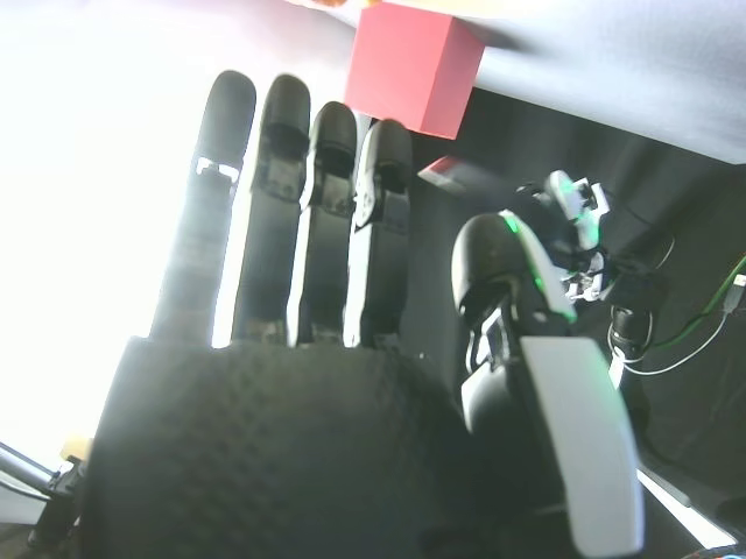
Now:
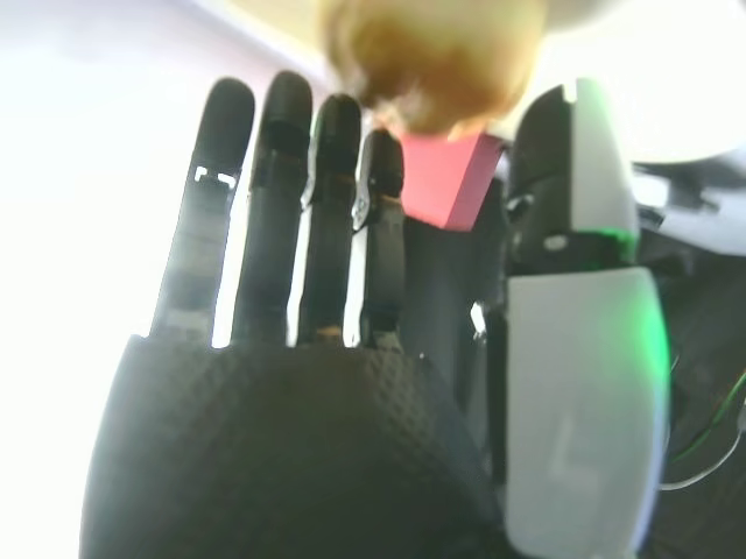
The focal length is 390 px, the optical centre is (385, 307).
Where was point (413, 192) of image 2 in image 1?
[388, 97]
